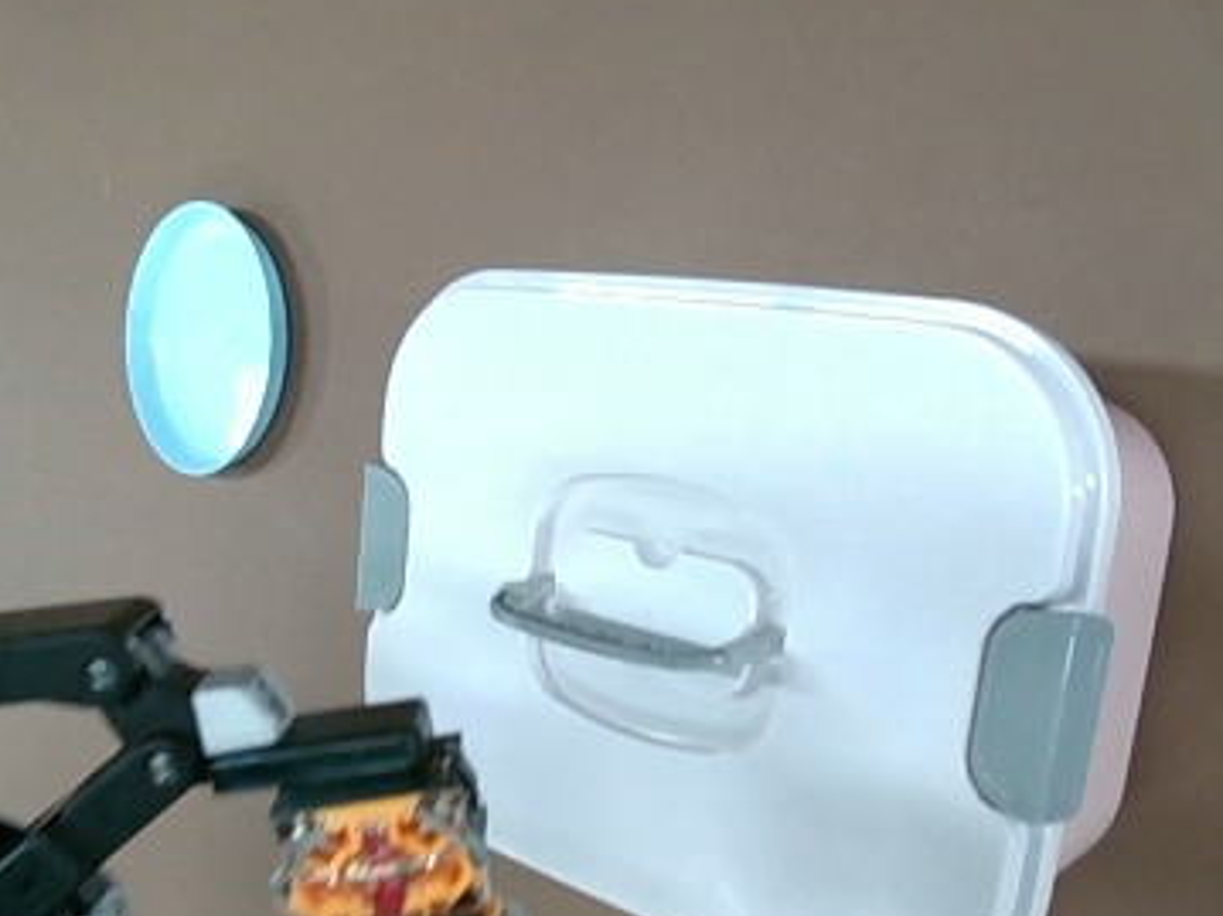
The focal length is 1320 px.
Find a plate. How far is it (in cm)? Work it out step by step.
Location: (209, 304)
Endpoints: (207, 202), (207, 475)
Size in the image = 475 − 202 = 273 px
True size ≈ 18.5 cm
Depth = focal length × true size ÷ size in the image = 1320 × 18.5 ÷ 273 = 89.5 cm
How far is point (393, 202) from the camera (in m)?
0.80
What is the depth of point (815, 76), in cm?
60.7
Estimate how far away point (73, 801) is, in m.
0.24
